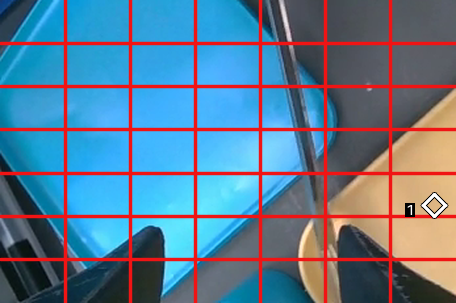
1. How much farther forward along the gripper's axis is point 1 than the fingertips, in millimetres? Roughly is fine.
66 millimetres.
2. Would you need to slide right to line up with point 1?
Yes.
